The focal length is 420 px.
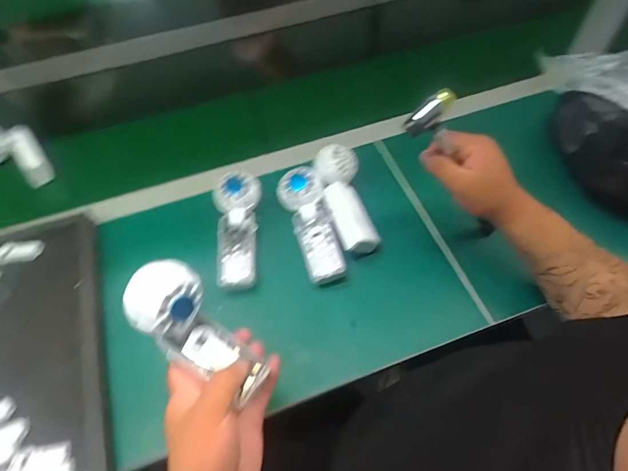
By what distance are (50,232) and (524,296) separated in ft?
2.185

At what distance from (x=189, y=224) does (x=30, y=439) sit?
31.5 centimetres

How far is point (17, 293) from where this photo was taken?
57.0 cm

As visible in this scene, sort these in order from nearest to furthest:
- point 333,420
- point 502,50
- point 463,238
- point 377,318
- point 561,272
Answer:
1. point 333,420
2. point 561,272
3. point 377,318
4. point 463,238
5. point 502,50

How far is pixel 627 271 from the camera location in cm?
46.7

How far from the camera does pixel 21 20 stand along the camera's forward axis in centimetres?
145.9

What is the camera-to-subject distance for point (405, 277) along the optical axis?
58.3cm

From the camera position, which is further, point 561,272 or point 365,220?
point 365,220

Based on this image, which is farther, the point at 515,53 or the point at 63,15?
the point at 63,15

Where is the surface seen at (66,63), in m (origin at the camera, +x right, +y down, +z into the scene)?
(-0.627, -0.437, 1.062)

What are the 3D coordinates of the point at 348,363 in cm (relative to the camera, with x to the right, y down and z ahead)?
(4.3, 15.9, 51.9)

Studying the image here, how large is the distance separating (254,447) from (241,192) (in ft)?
1.107

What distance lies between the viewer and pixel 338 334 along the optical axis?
0.533m

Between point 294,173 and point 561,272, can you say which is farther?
point 294,173

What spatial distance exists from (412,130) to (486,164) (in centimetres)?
9.9

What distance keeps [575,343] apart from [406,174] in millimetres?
361

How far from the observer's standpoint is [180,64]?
912 mm

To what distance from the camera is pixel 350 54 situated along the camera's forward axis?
1.266 metres

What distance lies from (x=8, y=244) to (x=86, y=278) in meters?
0.148

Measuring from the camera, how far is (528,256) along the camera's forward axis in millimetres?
501

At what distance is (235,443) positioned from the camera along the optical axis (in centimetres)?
34.0

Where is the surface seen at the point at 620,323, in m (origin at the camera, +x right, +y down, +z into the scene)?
(0.268, 0.077, 0.366)

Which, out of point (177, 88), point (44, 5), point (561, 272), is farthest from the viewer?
point (44, 5)
